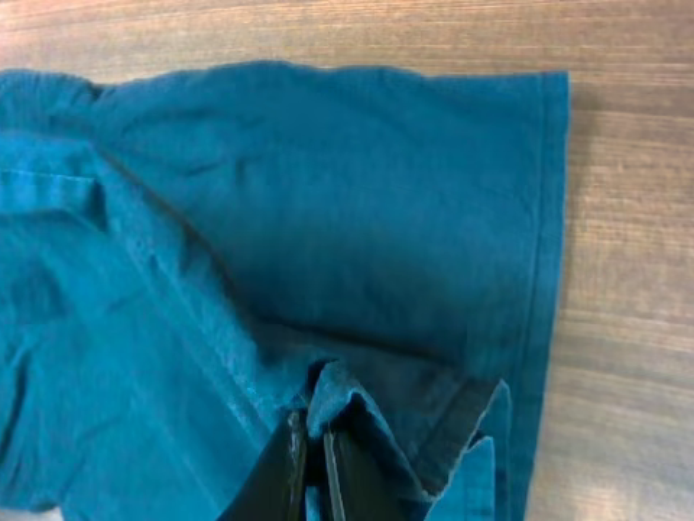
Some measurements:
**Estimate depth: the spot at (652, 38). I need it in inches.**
9.2 in

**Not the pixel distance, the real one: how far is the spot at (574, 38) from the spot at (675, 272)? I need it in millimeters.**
126 mm

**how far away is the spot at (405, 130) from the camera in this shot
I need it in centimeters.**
25.8 cm

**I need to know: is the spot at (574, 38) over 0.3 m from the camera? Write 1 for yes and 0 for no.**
0

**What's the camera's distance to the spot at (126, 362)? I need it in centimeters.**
27.8 cm

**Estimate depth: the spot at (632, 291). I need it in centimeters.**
21.8 cm

